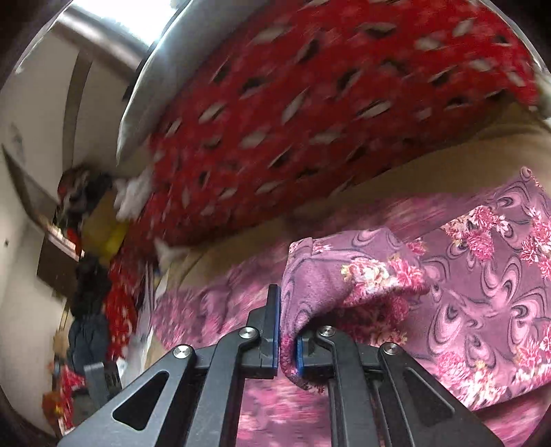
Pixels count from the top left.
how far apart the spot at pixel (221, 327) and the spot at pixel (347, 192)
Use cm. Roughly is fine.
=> Roughly 26cm in a straight line.
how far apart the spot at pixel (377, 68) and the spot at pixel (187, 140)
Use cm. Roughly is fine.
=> Roughly 31cm in a straight line.
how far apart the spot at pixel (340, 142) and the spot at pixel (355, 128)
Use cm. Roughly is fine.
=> Roughly 3cm in a straight line.
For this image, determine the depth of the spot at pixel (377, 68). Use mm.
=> I'd say 175mm.
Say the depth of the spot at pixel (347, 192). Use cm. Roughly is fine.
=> 29cm from the camera.
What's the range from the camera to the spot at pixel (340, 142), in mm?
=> Its depth is about 277mm.
